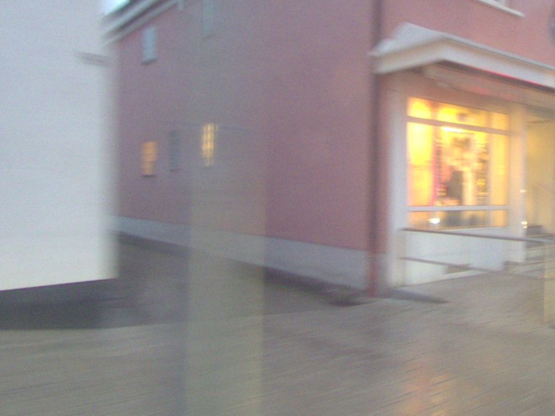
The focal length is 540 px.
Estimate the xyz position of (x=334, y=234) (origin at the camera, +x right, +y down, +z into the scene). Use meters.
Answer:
(0.99, 0.44, 9.20)

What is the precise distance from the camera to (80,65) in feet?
17.5

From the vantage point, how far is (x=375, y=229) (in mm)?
8127

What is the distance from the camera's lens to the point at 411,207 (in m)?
8.23

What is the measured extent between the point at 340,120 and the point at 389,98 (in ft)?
3.92

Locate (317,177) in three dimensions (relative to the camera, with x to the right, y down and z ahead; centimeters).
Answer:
(72, -52, 958)

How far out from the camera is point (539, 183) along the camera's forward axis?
11430mm

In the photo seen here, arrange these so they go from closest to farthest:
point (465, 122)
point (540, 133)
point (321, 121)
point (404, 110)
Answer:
1. point (404, 110)
2. point (465, 122)
3. point (321, 121)
4. point (540, 133)

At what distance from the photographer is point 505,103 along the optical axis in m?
9.49

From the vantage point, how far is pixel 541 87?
28.9 ft

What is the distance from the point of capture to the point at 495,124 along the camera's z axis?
374 inches

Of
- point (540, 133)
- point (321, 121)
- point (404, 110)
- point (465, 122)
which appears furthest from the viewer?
point (540, 133)

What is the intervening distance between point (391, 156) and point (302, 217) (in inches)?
97.8

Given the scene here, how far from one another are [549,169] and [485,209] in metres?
3.21

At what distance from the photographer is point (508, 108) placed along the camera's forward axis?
9.57 metres

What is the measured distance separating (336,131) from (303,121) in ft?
3.23

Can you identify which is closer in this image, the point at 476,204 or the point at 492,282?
the point at 492,282

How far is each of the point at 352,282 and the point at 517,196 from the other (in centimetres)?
357

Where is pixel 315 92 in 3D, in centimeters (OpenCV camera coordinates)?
(68, -198, 959)

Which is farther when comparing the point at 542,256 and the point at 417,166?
the point at 542,256

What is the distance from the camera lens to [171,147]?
1513cm

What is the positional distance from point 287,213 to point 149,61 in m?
5.24

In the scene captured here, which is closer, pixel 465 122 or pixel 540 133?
pixel 465 122
